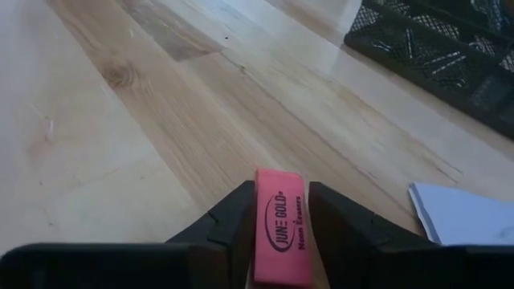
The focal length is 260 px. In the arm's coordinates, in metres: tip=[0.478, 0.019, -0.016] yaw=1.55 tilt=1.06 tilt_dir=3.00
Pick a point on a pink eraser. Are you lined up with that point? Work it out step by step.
Pink eraser: pixel (281, 225)
Spot straight below the gripper: (283, 189)
Offset right in the image ≈ -0.004 m
Offset up in the image ≈ -0.019 m
Image right, in the arm's axes = (cos(yaw), sin(yaw)) = (cos(1.55), sin(1.55)) = (0.021, 1.000)
Image up, in the arm's axes = (-sin(yaw), cos(yaw)) = (-1.000, 0.021)
Move = offset right × image right + offset up × image up = -0.004 × (0.021, 1.000) + (-0.019) × (-1.000, 0.021) = (0.019, -0.004) m
Target = tip + move = (0.478, 0.019) + (0.019, -0.004) = (0.497, 0.015) m
Distance to move = √(0.019² + (-0.004)²) = 0.019 m
Lined up (within 0.02 m)? 0.019 < 0.02, so yes
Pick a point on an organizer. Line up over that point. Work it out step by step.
Organizer: pixel (450, 48)
Spot straight below the gripper: (283, 189)
Offset right in the image ≈ 0.116 m
Offset up in the image ≈ 0.105 m
Image right, in the arm's axes = (cos(yaw), sin(yaw)) = (cos(1.55), sin(1.55)) = (0.021, 1.000)
Image up, in the arm's axes = (-sin(yaw), cos(yaw)) = (-1.000, 0.021)
Move = offset right × image right + offset up × image up = 0.116 × (0.021, 1.000) + 0.105 × (-1.000, 0.021) = (-0.103, 0.118) m
Target = tip + move = (0.478, 0.019) + (-0.103, 0.118) = (0.375, 0.137) m
Distance to move = √((-0.103)² + 0.118²) = 0.157 m
Lined up to begin with (within 0.02 m)? 0.157 ≥ 0.02, so no
